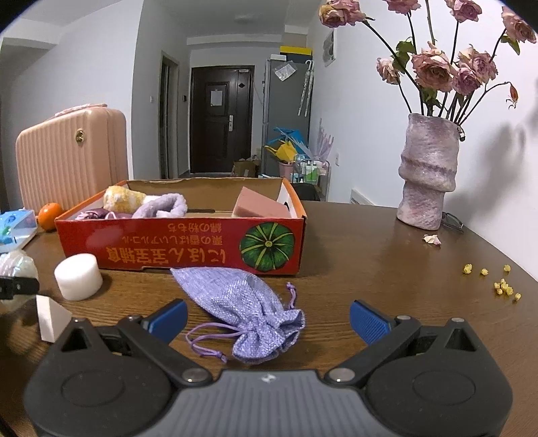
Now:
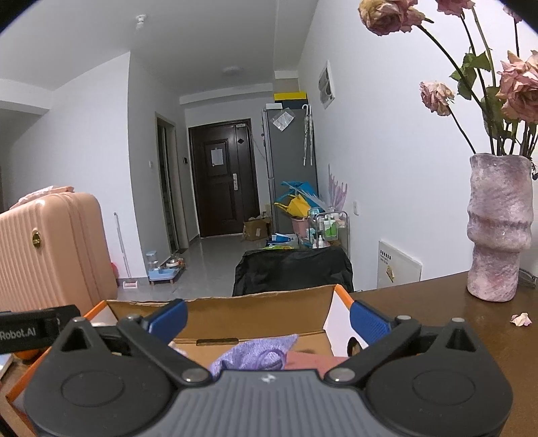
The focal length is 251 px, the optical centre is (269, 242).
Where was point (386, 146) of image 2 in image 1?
[370, 108]
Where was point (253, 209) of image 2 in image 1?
[244, 150]
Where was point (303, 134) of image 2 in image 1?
[302, 87]
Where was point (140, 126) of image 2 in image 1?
[146, 63]
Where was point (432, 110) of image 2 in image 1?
[383, 79]
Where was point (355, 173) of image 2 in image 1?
[342, 128]
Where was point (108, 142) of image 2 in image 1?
[113, 75]
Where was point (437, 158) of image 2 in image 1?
[407, 123]
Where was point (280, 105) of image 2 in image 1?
[284, 57]
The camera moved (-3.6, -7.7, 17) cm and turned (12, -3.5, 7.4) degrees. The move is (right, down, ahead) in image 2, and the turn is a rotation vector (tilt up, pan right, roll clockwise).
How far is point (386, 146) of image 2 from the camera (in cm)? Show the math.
Same point in image 1: (370, 108)
Lens distortion: too large to triangulate
Depth ≈ 105.4 cm
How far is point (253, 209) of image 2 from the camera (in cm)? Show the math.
Same point in image 1: (244, 150)
Lens distortion: small
Corrected for the turn = (244, 150) rotated by (-12, 3.5, -7.4) degrees = (253, 209)
Disparity in x = 253 - 253 = 0 px, too small to triangulate
Depth ≈ 456.2 cm
